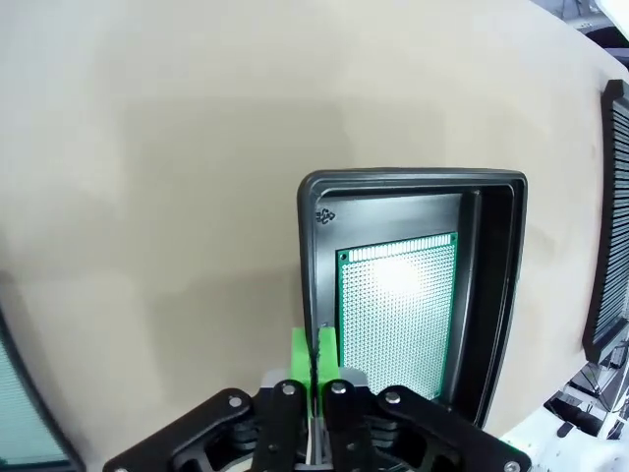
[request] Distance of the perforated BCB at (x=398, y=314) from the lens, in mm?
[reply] 177 mm.
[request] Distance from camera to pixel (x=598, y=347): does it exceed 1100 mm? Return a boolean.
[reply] False
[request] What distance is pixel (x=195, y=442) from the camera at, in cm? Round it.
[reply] 8 cm.
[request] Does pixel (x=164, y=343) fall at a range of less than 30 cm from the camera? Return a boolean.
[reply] True
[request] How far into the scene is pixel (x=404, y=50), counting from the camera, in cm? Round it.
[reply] 24 cm.
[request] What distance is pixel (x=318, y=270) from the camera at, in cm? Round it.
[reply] 15 cm.
